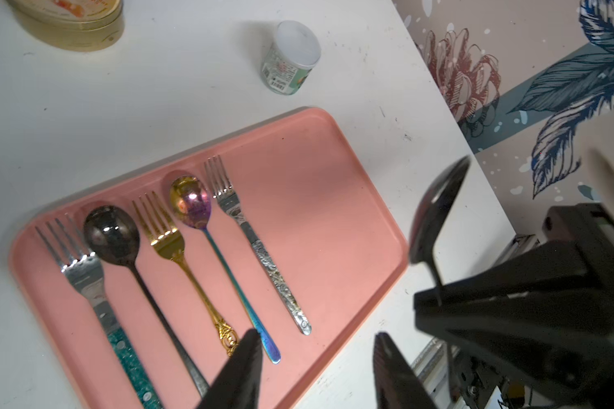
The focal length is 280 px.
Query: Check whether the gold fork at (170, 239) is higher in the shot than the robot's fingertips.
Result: yes
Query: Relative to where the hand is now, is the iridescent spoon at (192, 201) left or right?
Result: left
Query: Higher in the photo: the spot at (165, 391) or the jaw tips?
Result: the jaw tips
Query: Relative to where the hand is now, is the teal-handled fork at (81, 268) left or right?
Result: left
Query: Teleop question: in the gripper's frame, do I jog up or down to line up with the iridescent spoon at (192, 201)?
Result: down
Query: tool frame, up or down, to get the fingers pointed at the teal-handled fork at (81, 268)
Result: down
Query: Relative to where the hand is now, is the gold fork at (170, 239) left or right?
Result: left
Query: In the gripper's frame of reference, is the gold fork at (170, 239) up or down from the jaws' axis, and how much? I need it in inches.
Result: 3.4 in down
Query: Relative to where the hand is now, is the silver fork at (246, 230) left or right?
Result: left
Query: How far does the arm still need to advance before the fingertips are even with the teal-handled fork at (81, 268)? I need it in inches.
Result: 4.9 in
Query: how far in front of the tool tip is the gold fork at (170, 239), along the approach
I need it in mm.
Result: 167 mm
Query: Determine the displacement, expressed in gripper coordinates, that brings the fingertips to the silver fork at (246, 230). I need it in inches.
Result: 3.4 in left; 4.0 in down; 8.0 in forward
